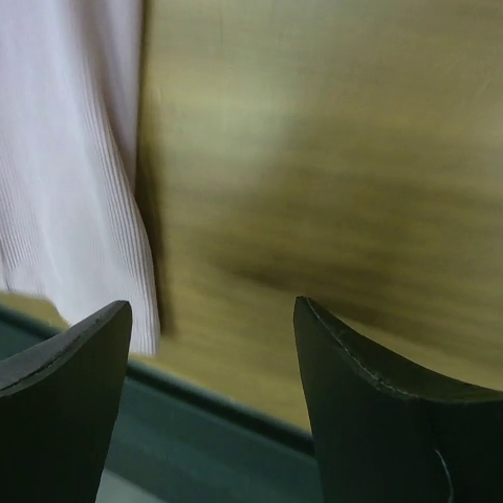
how far ahead along the gripper direction is the pink cloth at (13, 93)
Roughly 77 millimeters

State the lateral offset of the pink cloth at (13, 93) with respect to the gripper tips.
81 millimeters left

